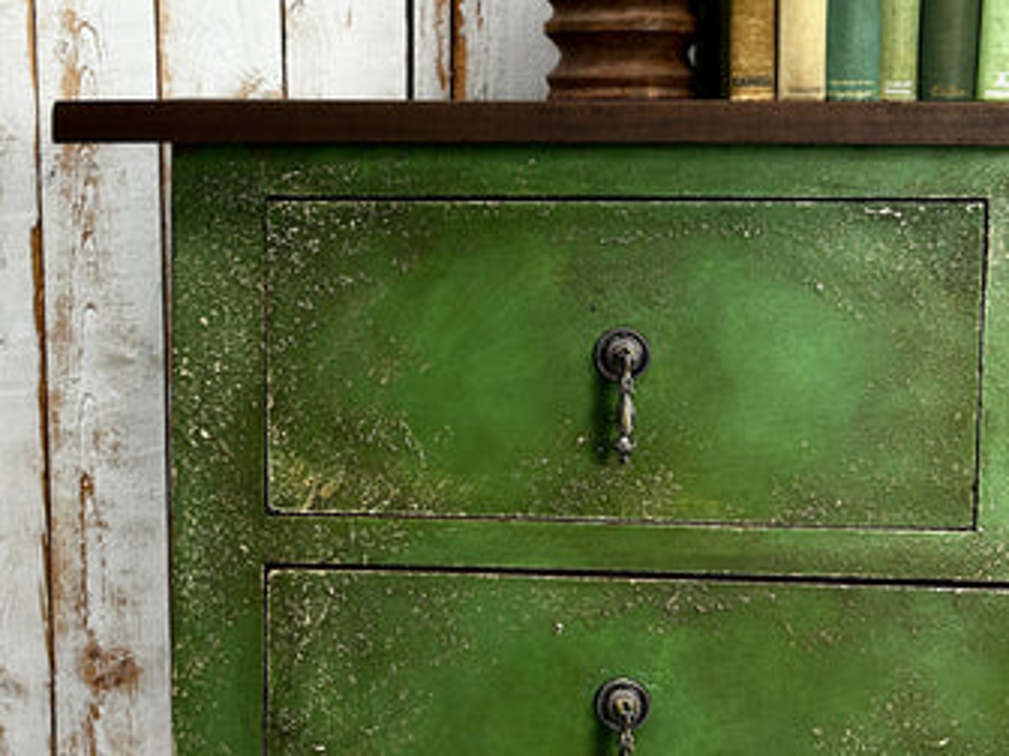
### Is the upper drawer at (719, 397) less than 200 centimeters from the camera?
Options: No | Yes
Yes

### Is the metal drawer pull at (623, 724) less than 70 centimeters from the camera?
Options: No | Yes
No

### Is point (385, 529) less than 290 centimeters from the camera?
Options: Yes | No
Yes

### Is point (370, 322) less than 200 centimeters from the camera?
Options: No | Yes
Yes

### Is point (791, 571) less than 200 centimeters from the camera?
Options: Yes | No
Yes

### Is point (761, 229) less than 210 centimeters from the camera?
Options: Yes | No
Yes

